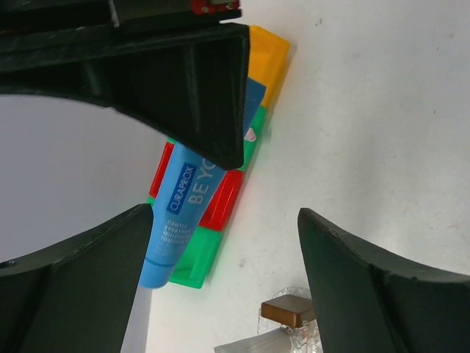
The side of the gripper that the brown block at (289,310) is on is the right.
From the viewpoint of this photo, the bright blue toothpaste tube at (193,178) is 167 mm away.
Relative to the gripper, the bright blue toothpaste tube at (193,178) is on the left.
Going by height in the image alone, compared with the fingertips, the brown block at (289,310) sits lower.
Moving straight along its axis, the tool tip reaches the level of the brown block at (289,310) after 26 mm.
